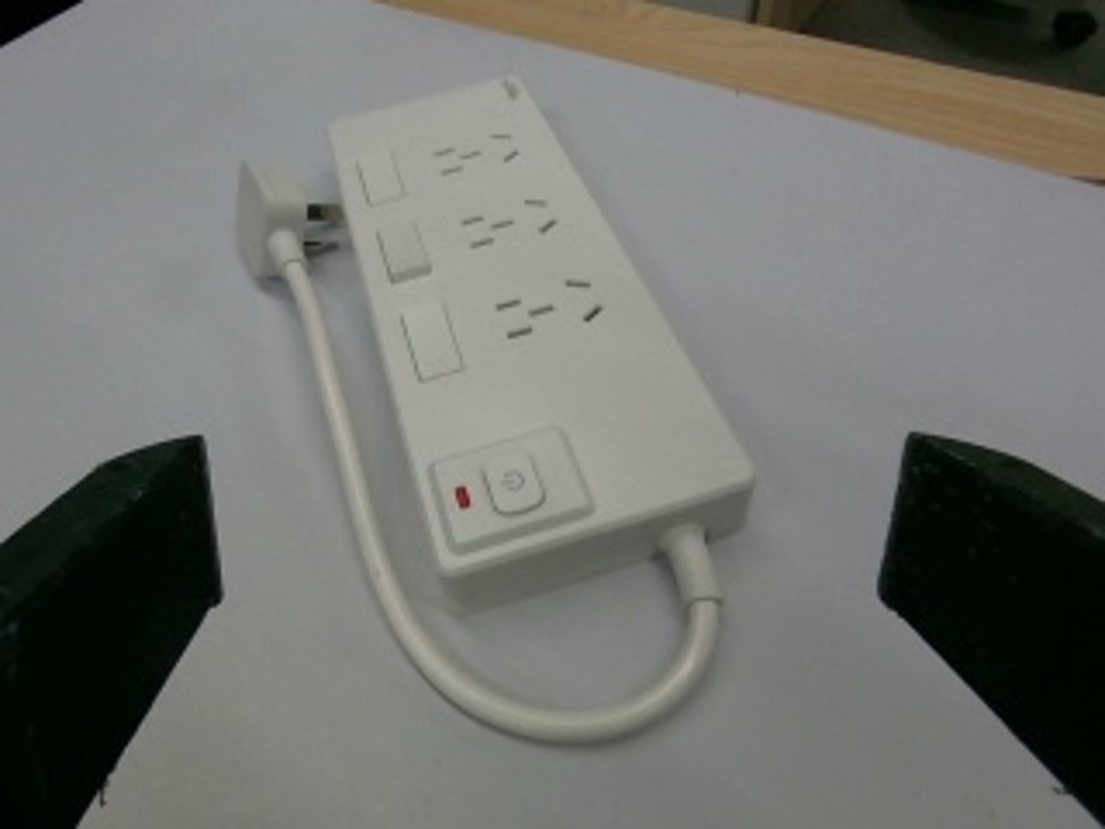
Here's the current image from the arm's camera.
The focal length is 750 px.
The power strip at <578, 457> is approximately 8.3 centimetres in width.
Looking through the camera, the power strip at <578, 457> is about 20.0 centimetres away.
